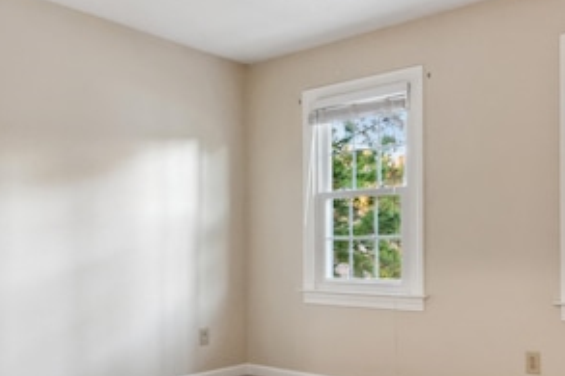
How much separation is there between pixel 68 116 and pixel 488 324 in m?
2.79

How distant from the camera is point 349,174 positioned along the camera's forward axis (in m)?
4.40

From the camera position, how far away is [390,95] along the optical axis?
13.5 feet

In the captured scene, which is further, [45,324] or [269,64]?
[269,64]

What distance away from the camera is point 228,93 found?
4.91 metres

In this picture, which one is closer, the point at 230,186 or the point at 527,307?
the point at 527,307

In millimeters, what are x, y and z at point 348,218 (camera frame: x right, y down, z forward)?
(472, 225, 4376)

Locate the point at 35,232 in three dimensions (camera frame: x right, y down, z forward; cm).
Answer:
(-140, 27, 370)

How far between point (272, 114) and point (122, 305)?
5.92 ft

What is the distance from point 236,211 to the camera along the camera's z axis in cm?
488

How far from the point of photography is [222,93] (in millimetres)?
4874

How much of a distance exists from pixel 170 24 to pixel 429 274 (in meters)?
2.31

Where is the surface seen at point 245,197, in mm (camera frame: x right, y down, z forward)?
(-275, 87, 4955)

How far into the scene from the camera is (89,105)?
4.04 metres

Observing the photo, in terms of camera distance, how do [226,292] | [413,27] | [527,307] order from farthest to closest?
[226,292] > [413,27] > [527,307]

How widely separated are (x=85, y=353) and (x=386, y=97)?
2.50 m

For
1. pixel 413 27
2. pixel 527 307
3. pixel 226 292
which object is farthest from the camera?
pixel 226 292

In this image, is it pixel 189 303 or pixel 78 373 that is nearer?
pixel 78 373

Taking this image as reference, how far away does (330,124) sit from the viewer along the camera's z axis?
14.8 ft

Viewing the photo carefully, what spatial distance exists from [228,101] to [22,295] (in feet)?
6.92

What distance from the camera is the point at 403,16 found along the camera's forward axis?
13.0 feet

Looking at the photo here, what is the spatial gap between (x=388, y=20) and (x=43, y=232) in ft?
8.10

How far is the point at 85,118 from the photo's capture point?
4006mm
